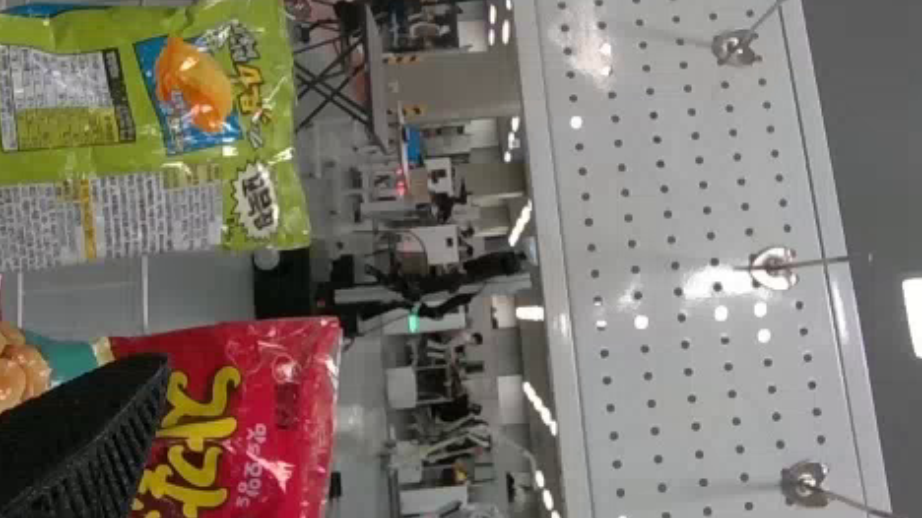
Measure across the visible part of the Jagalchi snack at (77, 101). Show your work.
True size ≈ 14.3 cm
Opposite edges: (68, 8), (94, 261)
Size in the image = √((94 − 68)² + (261 − 8)²) = 254 px
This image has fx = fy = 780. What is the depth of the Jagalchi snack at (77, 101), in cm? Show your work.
Distance = focal length × true size / size in the image = 780 × 14.3 / 254 = 43.9 cm
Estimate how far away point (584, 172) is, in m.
0.494
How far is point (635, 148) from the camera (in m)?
0.494
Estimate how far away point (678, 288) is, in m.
0.477
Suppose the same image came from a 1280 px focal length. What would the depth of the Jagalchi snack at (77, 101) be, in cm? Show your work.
Distance = focal length × true size / size in the image = 1280 × 14.3 / 254 = 72.1 cm
